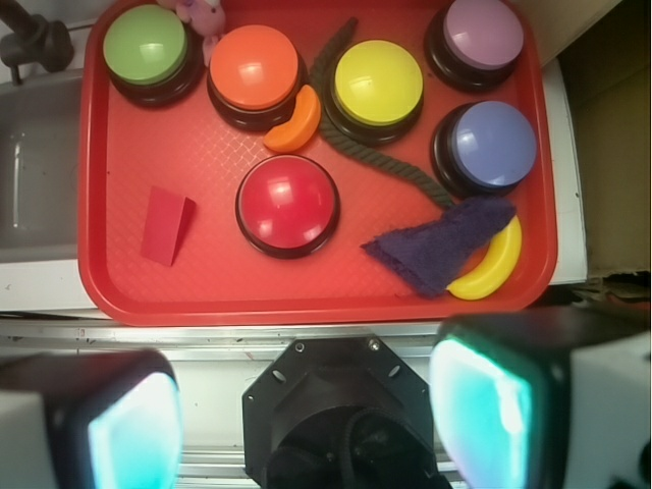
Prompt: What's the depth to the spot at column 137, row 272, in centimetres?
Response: Depth: 28.7 cm.

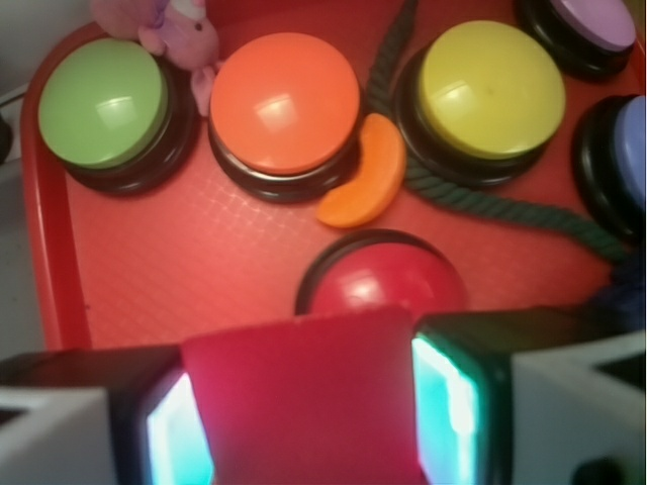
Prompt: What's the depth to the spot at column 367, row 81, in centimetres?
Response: Depth: 18.8 cm.

